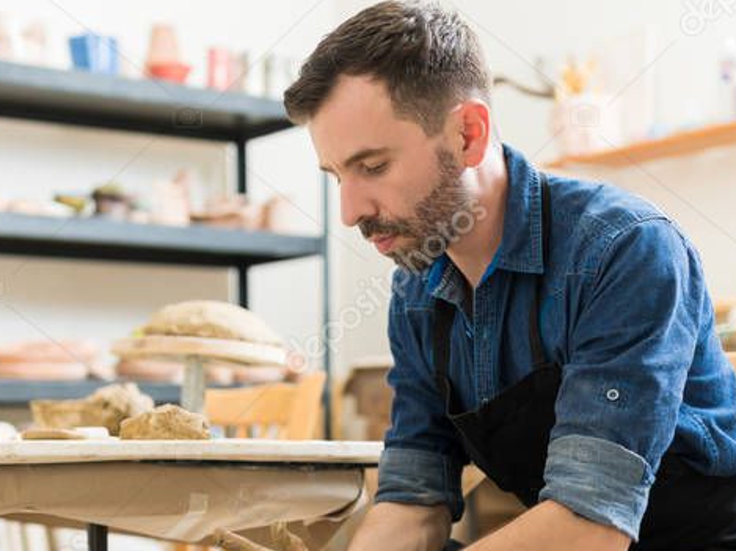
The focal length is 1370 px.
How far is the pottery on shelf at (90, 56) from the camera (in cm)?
457.4
